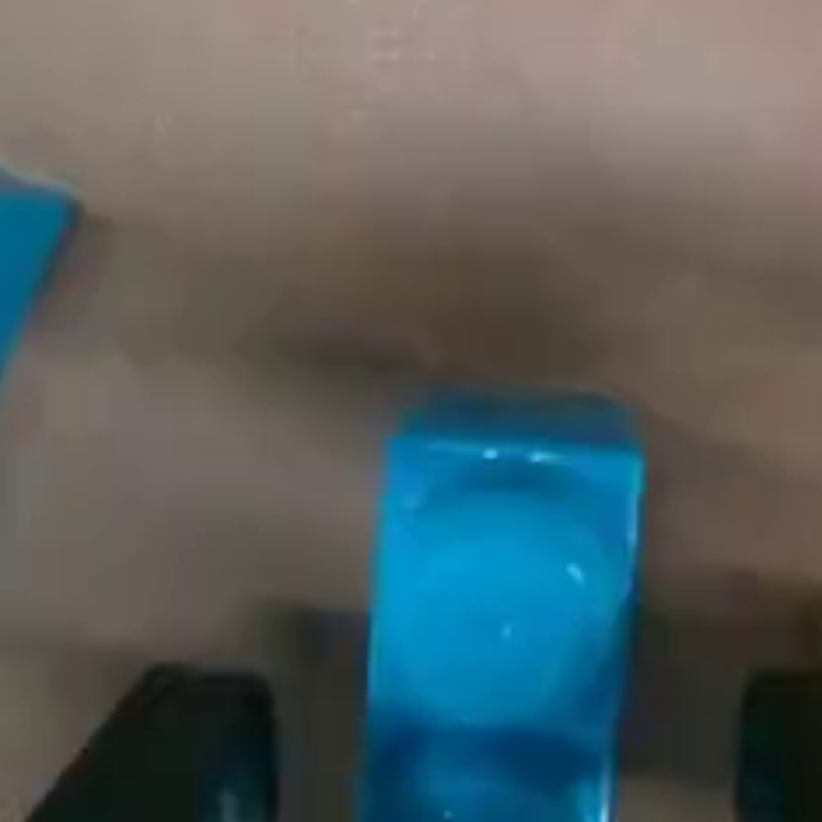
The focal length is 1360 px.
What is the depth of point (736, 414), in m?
0.199
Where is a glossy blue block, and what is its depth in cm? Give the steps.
Location: (498, 778)
Endpoints: (361, 746), (612, 765)
Apparent size = √((612 − 361)² + (765 − 746)²) = 252 px
True size ≈ 2.7 cm
Depth = focal length × true size / apparent size = 1360 × 2.7 / 252 = 14.6 cm
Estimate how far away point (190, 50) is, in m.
0.194
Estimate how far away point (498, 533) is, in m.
0.143
